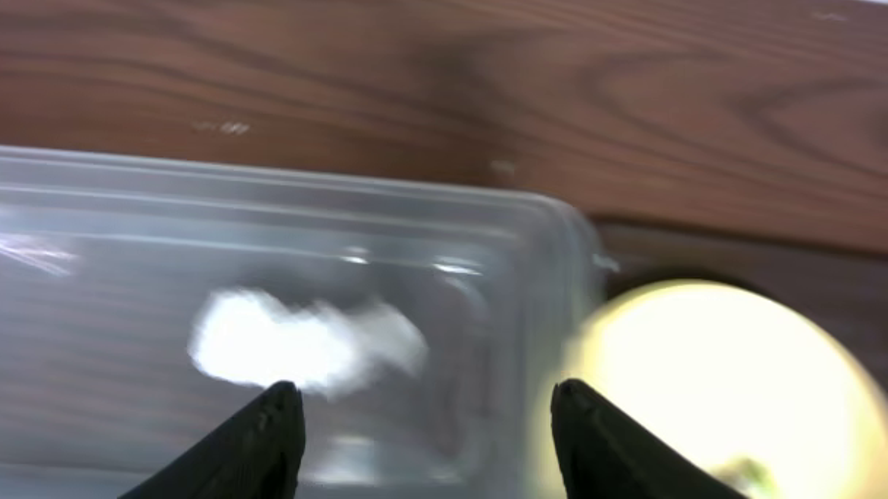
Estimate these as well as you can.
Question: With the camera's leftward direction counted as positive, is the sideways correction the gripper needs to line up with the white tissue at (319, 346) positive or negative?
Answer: positive

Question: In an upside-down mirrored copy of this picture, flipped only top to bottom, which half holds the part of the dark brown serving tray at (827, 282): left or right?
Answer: right

